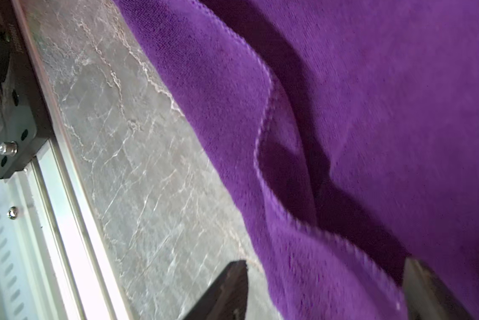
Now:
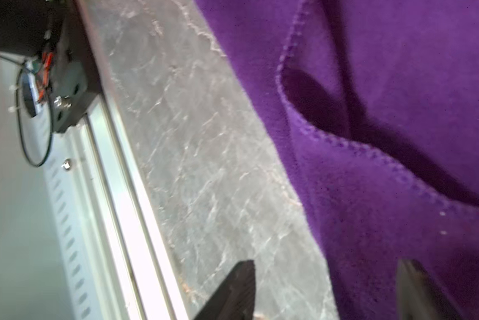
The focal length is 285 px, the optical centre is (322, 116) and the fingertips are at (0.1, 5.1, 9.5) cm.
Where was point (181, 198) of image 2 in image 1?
[140, 251]
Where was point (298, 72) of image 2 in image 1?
[271, 154]
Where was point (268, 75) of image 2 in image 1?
[237, 150]
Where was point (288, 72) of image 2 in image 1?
[263, 155]
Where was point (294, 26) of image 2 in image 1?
[266, 110]
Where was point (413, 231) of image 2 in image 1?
[370, 306]
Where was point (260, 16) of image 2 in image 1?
[227, 91]
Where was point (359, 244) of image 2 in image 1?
[323, 315]
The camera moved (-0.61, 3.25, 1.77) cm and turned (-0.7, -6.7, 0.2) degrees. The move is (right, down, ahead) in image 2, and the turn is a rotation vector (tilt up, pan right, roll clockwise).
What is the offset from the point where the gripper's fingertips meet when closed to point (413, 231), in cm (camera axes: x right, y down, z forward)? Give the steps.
Match in image 1: (370, 306)
Lens distortion: small, but non-square pixels can throw off triangulation
Estimated depth ≈ 11.0 cm
Right of the camera ≈ 3.5 cm
Down from the camera ≈ 4.1 cm
Offset = (right, down, depth) - fingertips = (3.5, 4.1, 11.0) - (0.1, 5.1, 9.5) = (3.4, -1.0, 1.5) cm
Between the fingers? no
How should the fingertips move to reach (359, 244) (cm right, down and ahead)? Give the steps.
Match in image 1: (323, 315)
Lens distortion: small, but non-square pixels can throw off triangulation
Estimated depth ≈ 11.7 cm
Right of the camera ≈ 1.5 cm
Down from the camera ≈ 4.9 cm
Offset = (right, down, depth) - fingertips = (1.5, 4.9, 11.7) - (0.1, 5.1, 9.5) = (1.4, -0.2, 2.2) cm
Between the fingers? no
